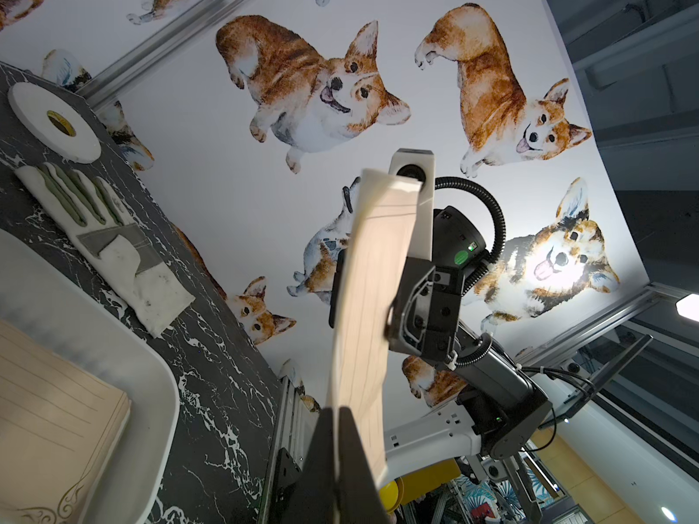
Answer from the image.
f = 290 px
**Question:** ok so pixel x=176, y=318 and pixel x=347, y=450, which one is further away from the camera in this shot
Tell me briefly.
**Answer:** Pixel x=176, y=318.

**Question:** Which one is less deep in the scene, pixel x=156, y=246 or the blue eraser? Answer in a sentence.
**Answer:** I don't see any blue eraser in this image.

**Question:** Could you work out the distance between pixel x=323, y=237 and the grey-and-white work glove located at x=107, y=239? Tell me briefly.
**Answer:** 16.2 inches or so.

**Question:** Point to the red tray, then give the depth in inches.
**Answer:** I don't see a red tray.

